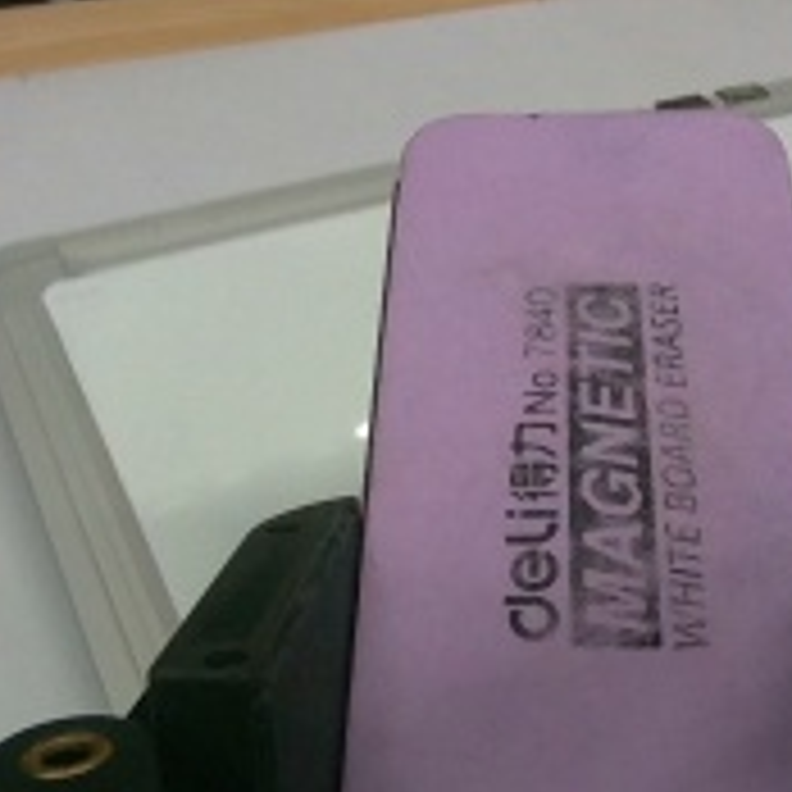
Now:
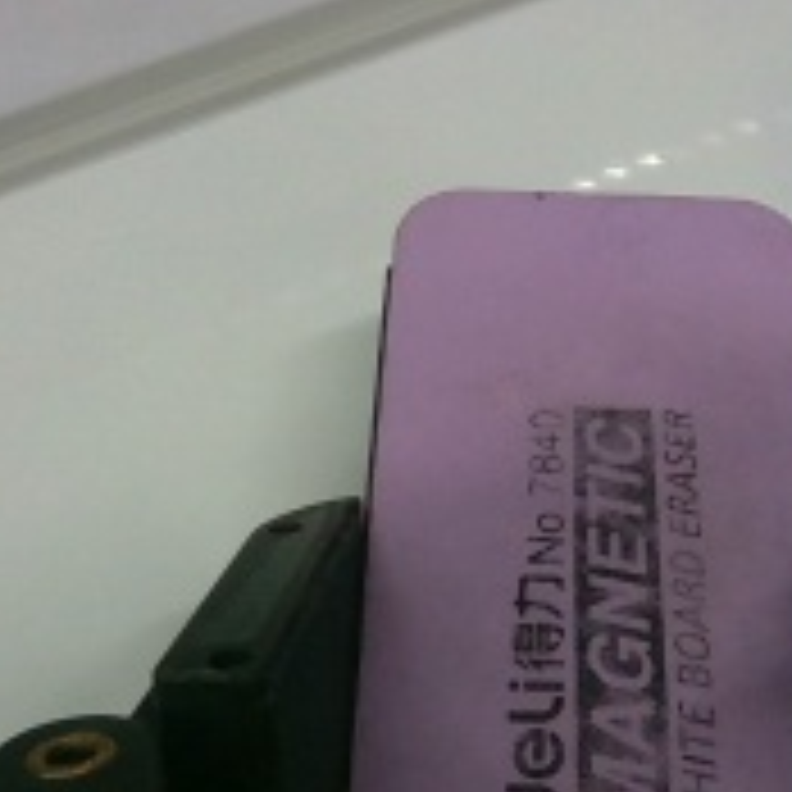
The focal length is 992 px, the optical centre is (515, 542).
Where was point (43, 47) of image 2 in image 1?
[222, 167]
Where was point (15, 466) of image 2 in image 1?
[266, 381]
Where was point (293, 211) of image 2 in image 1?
hidden
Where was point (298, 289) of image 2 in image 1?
hidden
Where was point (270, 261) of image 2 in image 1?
hidden
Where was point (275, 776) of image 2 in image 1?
on the gripper
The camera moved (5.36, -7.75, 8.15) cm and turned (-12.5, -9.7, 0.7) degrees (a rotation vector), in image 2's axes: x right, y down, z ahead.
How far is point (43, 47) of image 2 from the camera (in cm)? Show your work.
Same point in image 1: (222, 167)
Lens distortion: small
Without the rotation = (222, 167) rotated by (12.5, 9.7, -0.7) degrees = (369, -84)
Shift in x = 369 - 43 = 326 px
Pixels from centre = 369 - 515 = -146 px
Depth = (focal length * move right - pixels from centre * move ahead) / shift = (992 * 5.36 - (-146) * 8.15) / 326 = (5317.12 - (-1189.9)) / 326 = 6507.02 / 326 = 20.0 cm
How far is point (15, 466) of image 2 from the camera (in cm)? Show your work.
Same point in image 1: (266, 381)
Lens distortion: small
Without the rotation = (266, 381) rotated by (12.5, 9.7, -0.7) degrees = (426, 157)
Shift in x = 426 - 15 = 411 px
Pixels from centre = 426 - 515 = -89 px
Depth = (focal length * move right - pixels from centre * move ahead) / shift = (992 * 5.36 - (-89) * 8.15) / 411 = (5317.12 - (-725.35)) / 411 = 6042.47 / 411 = 14.7 cm
